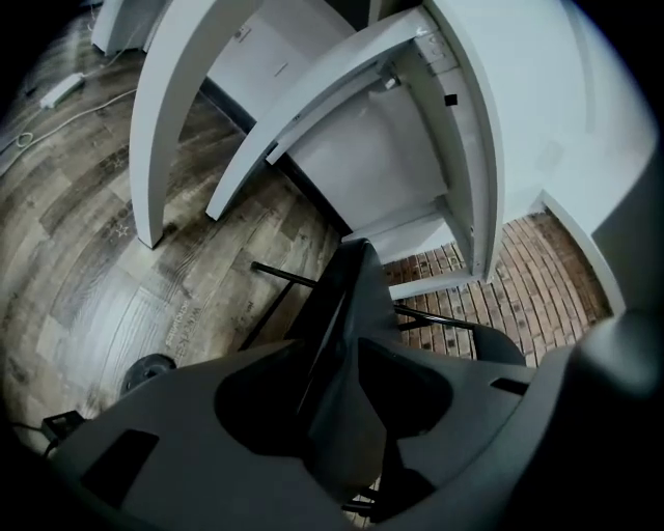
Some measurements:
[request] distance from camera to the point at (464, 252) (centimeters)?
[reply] about 49.2 cm
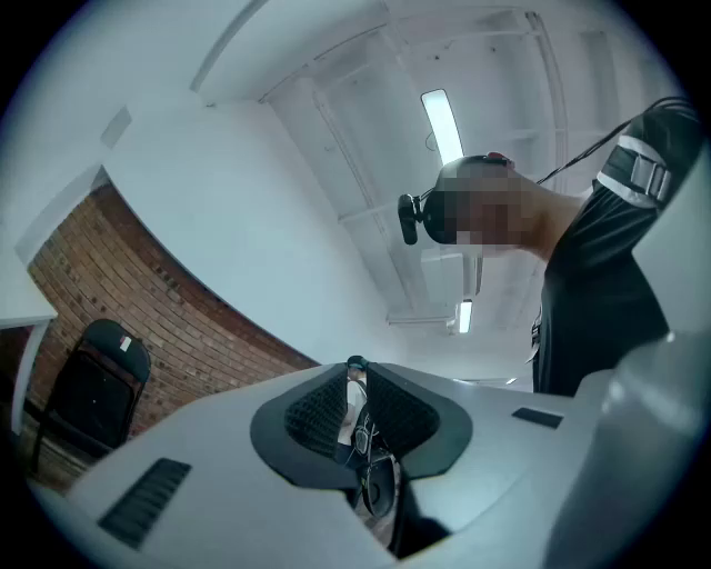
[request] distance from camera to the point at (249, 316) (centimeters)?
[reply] about 104.4 cm
